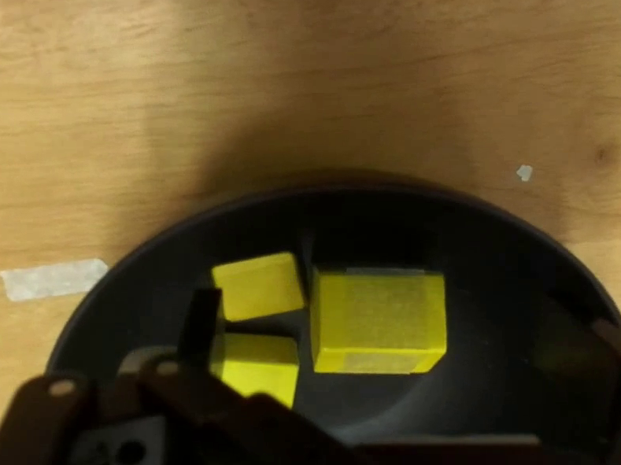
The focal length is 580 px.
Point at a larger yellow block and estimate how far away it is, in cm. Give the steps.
Position in the image: (381, 315)
Endpoints: (378, 270), (378, 374)
Size in pixels = 374 − 270 = 104 px
Actual size ≈ 3.4 cm
Depth = focal length × actual size / size in pixels = 580 × 3.4 / 104 = 19.0 cm
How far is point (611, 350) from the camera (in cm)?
12.7
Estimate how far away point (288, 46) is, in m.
0.180
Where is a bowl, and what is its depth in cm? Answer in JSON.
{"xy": [508, 282], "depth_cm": 18.7}
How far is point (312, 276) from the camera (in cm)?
19.2
